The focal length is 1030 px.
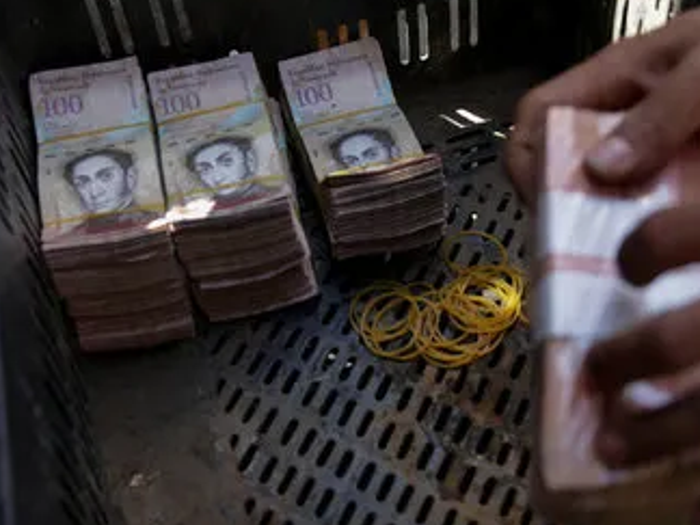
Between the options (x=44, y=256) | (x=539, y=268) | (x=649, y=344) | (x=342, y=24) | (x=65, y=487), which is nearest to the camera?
(x=649, y=344)

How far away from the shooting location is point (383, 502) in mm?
818

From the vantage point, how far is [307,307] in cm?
93

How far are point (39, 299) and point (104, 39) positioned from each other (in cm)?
27

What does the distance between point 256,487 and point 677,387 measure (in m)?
0.43

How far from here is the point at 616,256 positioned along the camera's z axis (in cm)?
52

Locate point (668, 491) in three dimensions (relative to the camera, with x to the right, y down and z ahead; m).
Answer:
(0.15, 0.11, 0.50)

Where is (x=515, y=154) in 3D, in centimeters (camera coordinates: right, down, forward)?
(10, -7, 63)

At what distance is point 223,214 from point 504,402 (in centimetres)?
28

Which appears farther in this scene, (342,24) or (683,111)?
(342,24)

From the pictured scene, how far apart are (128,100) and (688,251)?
574mm

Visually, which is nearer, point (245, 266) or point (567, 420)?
point (567, 420)

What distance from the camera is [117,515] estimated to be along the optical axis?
2.69 feet

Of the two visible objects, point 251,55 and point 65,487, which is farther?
point 251,55

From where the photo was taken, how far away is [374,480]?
830 millimetres

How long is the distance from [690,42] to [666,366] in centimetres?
22

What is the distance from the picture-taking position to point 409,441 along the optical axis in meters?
0.85

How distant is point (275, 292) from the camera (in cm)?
89

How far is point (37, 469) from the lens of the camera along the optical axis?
0.61m

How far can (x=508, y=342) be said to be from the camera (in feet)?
2.96

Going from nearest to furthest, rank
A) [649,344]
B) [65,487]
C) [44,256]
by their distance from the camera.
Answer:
1. [649,344]
2. [65,487]
3. [44,256]

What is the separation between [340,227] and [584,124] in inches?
13.7

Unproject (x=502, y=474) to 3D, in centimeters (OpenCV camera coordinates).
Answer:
(12, 17, 83)
